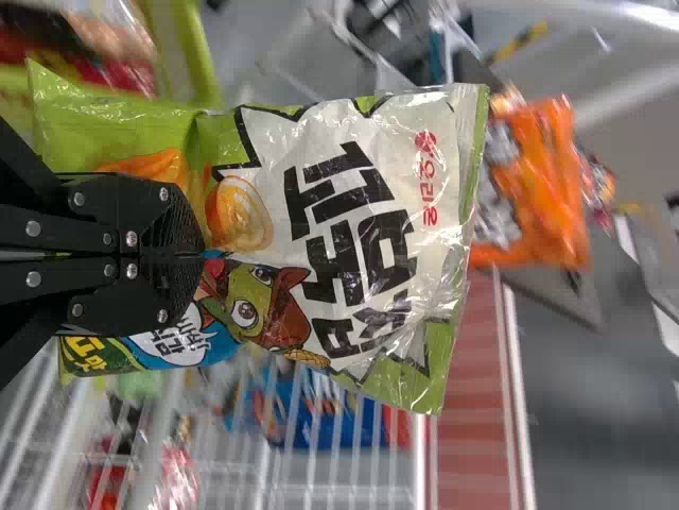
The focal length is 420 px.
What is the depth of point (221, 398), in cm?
45.7
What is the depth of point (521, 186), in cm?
36.2
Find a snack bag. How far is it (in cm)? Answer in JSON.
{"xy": [532, 211], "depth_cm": 35.9}
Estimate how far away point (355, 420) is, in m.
0.412
